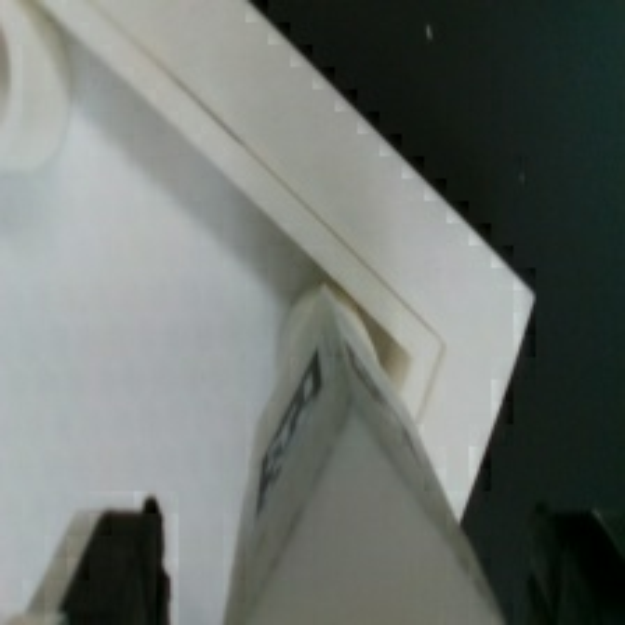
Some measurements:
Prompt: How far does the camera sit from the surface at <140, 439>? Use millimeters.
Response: The surface at <140, 439> is at a depth of 156 mm.

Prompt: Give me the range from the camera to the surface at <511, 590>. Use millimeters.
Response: From the lens, the surface at <511, 590> is about 171 mm away.

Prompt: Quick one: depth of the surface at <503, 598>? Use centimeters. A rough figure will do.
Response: The surface at <503, 598> appears at a camera distance of 17 cm.

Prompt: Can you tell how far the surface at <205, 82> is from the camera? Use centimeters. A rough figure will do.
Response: The distance between the lens and the surface at <205, 82> is 12 cm.

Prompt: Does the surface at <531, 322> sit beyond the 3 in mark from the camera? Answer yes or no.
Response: yes

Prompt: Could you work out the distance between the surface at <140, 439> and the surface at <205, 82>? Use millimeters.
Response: The surface at <140, 439> and the surface at <205, 82> sit about 77 mm from each other.

